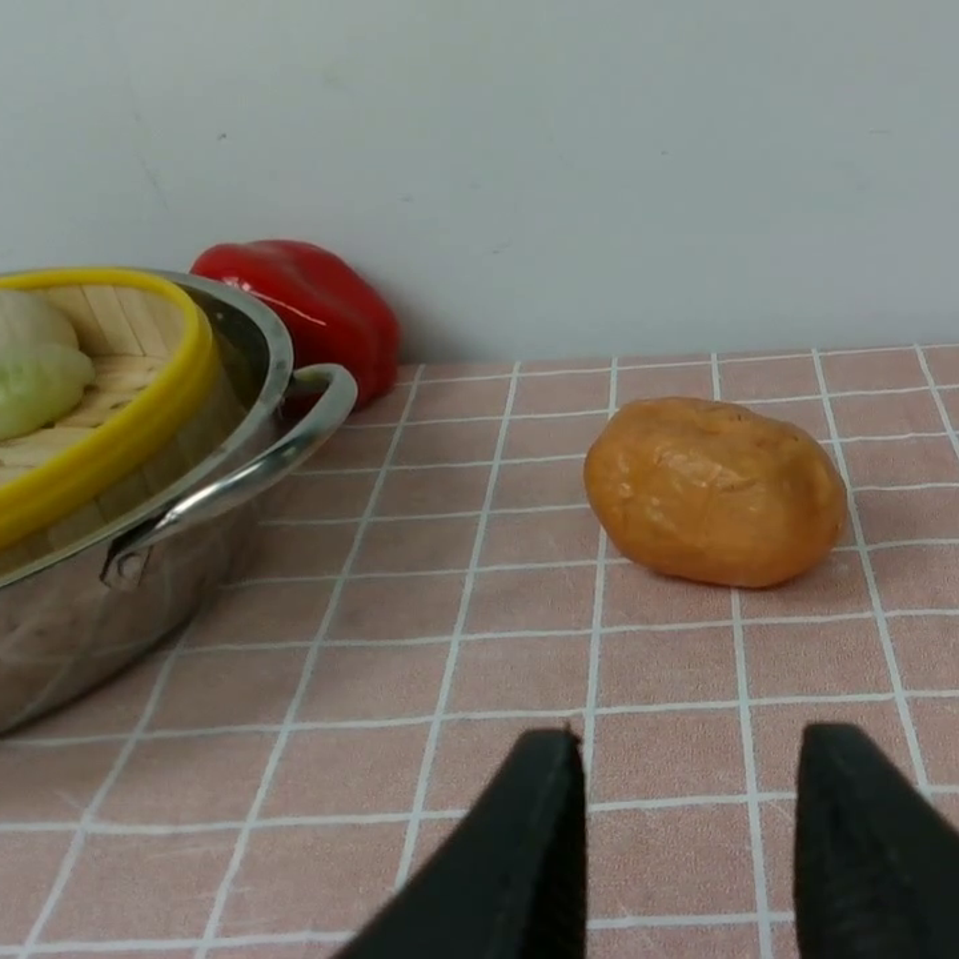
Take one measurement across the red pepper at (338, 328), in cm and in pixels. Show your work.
Physical span: about 8.7 cm
Edges: (241, 244), (396, 378)
Span in pixels = sqrt((396 - 241)^2 + (378 - 244)^2) = 205 px
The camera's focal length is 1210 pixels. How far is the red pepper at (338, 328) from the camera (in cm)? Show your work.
Distance from the camera = focal length * physical span / span in pixels = 1210 * 8.7 / 205 = 51.4 cm
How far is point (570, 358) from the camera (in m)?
0.584
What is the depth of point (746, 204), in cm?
53.9
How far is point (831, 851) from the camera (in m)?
0.097
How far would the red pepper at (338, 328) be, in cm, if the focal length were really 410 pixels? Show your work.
Distance from the camera = focal length * physical span / span in pixels = 410 * 8.7 / 205 = 17.4 cm
